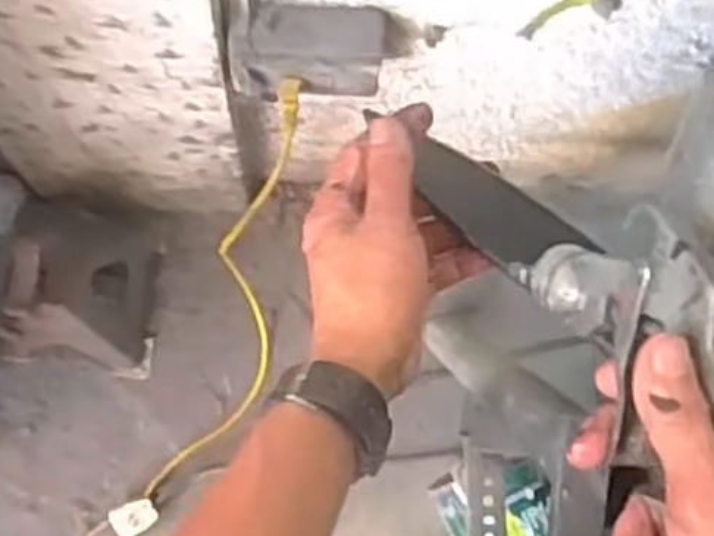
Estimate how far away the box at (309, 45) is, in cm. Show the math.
Edges: (230, 45), (386, 54)
Real size ~ 12.8 cm
Apparent size = sqrt((386 - 230)**2 + (54 - 45)**2) = 156 px
Focal length ~ 1030 px
Distance = focal length * real size / apparent size = 1030 * 12.8 / 156 = 84.5 cm
